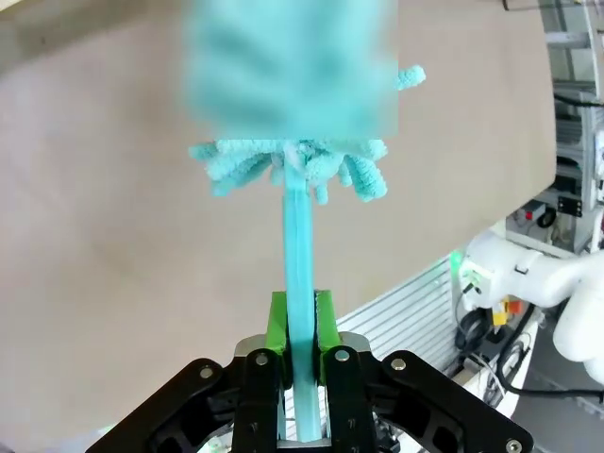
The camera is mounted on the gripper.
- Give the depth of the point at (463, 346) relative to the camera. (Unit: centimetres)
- 89.1 cm from the camera.
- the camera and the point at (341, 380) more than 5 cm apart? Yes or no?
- yes
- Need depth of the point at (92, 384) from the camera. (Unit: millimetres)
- That's 326 mm.
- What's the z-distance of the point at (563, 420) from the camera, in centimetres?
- About 190.5 cm.
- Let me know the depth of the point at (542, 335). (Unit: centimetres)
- Estimated at 259.5 cm.
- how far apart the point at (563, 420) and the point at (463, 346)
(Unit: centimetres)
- About 231.9 cm apart.
